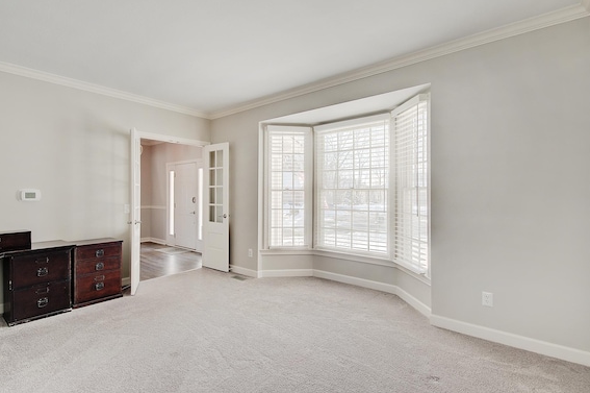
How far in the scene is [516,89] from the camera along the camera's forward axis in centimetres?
260

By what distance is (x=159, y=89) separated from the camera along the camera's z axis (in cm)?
411

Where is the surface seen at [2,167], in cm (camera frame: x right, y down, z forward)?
(-326, -33, 330)

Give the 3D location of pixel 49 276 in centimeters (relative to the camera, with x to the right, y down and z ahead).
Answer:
(-265, 86, 322)

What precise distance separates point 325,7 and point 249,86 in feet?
6.31

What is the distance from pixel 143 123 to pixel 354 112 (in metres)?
3.18

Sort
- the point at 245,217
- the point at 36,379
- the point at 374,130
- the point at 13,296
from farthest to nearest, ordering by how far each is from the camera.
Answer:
1. the point at 245,217
2. the point at 374,130
3. the point at 13,296
4. the point at 36,379

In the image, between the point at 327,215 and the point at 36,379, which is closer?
the point at 36,379

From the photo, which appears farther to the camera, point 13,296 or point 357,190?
point 357,190

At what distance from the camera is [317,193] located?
470 centimetres

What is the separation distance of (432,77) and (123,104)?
4099mm

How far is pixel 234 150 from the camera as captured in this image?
510 centimetres

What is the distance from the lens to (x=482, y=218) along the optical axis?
9.11 ft

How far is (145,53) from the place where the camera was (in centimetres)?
305

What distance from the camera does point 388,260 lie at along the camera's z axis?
3962 mm

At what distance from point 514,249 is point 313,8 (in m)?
2.60

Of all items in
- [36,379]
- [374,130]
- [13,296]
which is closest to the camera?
[36,379]

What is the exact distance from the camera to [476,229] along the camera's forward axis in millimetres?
2811

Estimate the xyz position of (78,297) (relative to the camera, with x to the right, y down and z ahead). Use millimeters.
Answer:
(-2501, 1162, 3460)

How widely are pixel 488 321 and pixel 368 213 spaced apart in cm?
182

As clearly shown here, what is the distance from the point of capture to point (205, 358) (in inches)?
94.9

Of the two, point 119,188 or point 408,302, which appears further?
point 119,188

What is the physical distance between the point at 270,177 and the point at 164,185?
14.4ft
